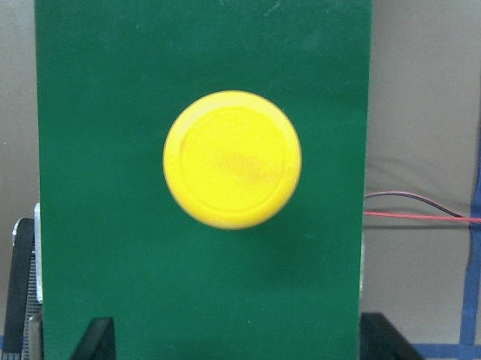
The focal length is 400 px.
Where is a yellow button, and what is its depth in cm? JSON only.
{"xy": [233, 153], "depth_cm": 13.8}
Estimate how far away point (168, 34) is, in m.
0.177
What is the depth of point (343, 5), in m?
0.173
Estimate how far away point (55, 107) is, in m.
0.180
